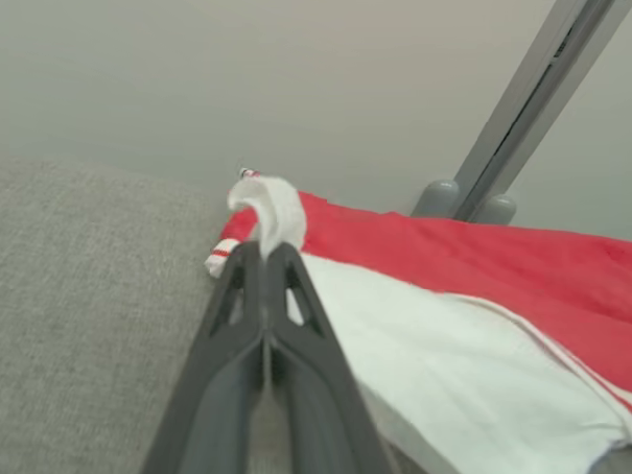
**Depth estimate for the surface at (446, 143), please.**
Its depth is about 0.581 m.

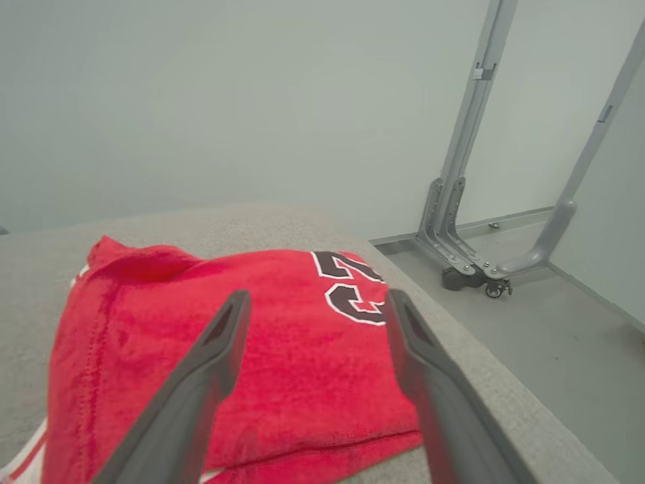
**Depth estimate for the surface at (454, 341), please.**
Its depth is about 0.232 m.

